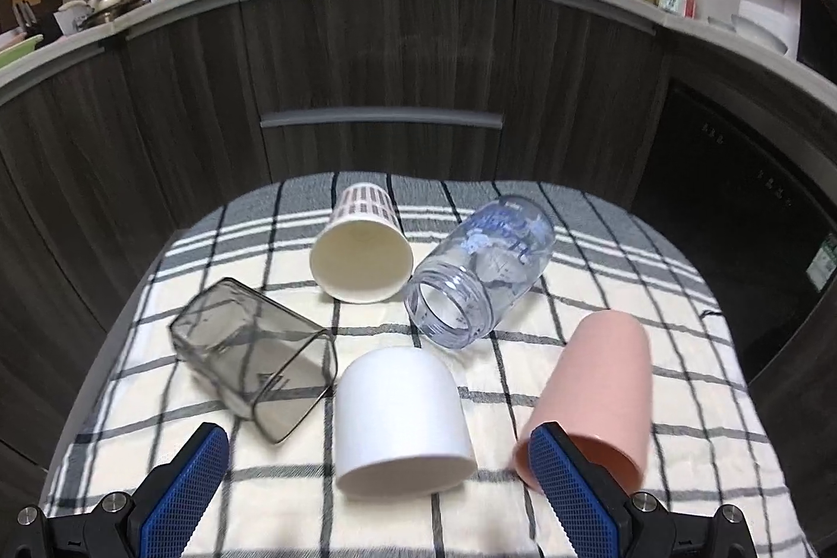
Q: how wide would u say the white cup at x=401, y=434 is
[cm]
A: roughly 6.0 centimetres
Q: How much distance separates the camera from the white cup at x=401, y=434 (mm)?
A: roughly 143 millimetres
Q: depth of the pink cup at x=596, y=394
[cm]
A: roughly 14.8 centimetres
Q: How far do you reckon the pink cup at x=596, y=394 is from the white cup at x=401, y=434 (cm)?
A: roughly 9.4 centimetres
